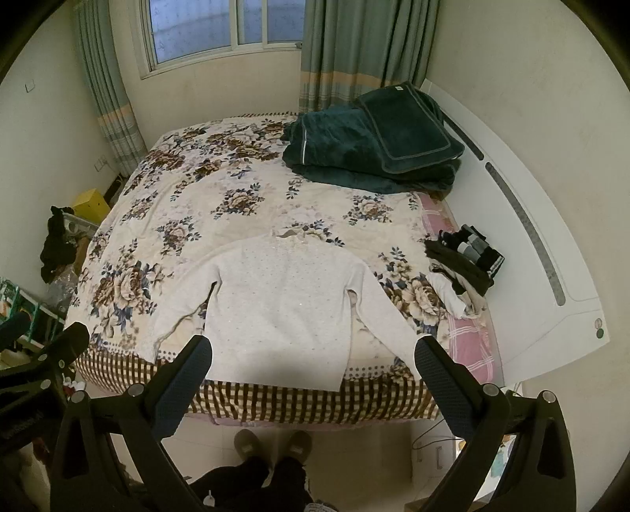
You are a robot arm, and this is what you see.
please estimate depth for pixel (192, 454)
(A) 0.84 m (B) 1.61 m (C) 0.44 m
-> A
Say the depth of pixel (250, 343).
(A) 0.36 m (B) 0.19 m (C) 1.33 m (D) 0.69 m
-> D
Let me know whether pixel (127, 175) is farther from the camera than 0.9 m.
(A) No (B) Yes
-> B
Tell me how far into the scene pixel (253, 397) sits, measured from the camera.
(A) 0.62 m (B) 1.11 m
-> A
If I'm looking through this camera, how far away is pixel (117, 266)?
(A) 0.45 m (B) 0.82 m
-> B
From where this photo was taken, how far away is pixel (346, 82)?
(A) 2.31 m (B) 1.33 m (C) 0.76 m (D) 0.44 m
-> B
